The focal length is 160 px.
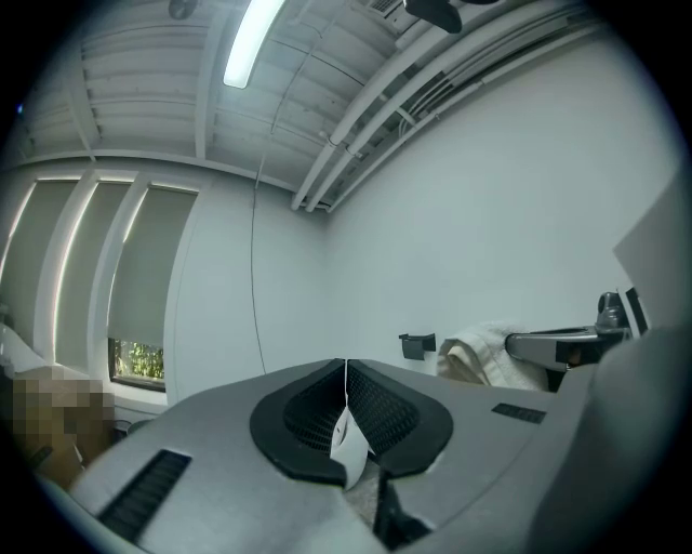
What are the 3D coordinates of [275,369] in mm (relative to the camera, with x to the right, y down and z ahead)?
(-685, 902, 1380)

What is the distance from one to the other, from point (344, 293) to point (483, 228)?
125.4 centimetres

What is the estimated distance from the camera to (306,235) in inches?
77.12

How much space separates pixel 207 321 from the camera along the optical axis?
1.17 m

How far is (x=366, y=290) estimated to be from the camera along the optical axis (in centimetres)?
136.8

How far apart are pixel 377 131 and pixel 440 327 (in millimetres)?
1879

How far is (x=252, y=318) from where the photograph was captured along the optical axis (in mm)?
1405

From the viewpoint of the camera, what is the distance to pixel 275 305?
5.108 feet

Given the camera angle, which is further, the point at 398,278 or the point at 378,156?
the point at 378,156

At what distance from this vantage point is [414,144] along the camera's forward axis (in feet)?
3.55

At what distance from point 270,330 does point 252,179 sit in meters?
1.84

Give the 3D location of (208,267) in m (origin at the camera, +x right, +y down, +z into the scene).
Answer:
(-1.306, -0.082, 1.275)

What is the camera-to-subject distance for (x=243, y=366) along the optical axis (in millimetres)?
1241

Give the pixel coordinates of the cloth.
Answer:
(480,354)

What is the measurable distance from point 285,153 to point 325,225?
40.41 inches

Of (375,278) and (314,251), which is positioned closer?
(375,278)

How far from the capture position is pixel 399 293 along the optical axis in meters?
1.09

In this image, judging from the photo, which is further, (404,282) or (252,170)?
(252,170)
